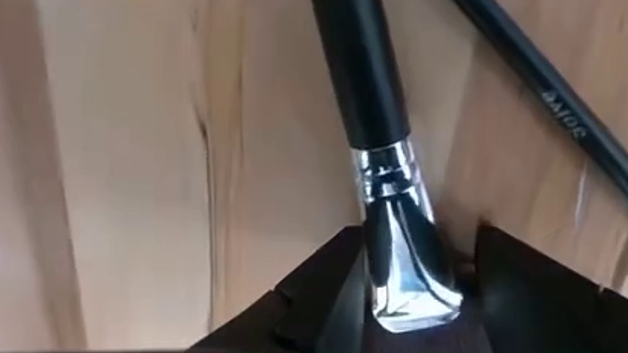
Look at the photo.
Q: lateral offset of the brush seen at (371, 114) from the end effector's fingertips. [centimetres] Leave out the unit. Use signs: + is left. +1.2
